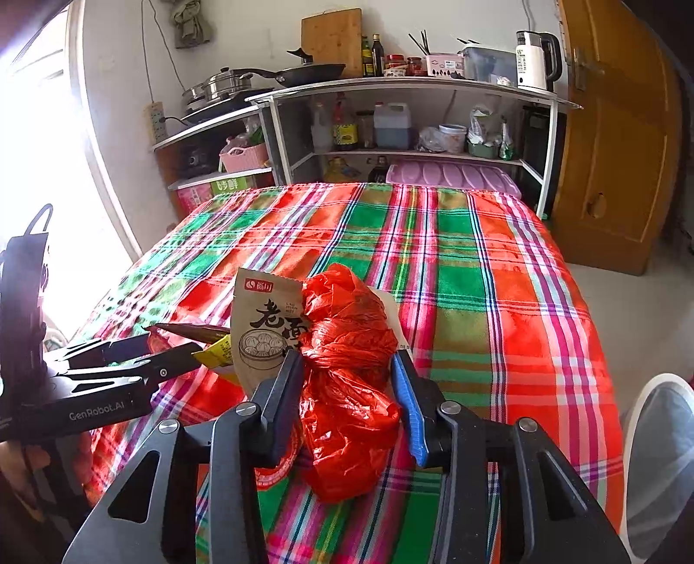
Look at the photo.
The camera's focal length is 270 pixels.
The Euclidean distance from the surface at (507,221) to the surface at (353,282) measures 266 millimeters.
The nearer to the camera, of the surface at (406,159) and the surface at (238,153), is the surface at (238,153).
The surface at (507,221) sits 287 millimeters from the camera.
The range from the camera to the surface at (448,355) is 169 millimeters.
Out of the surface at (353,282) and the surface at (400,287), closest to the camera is the surface at (353,282).
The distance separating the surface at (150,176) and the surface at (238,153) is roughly 558 millimeters.
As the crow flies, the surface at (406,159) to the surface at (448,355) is 1146 millimeters.
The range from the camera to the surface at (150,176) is 993 millimeters.
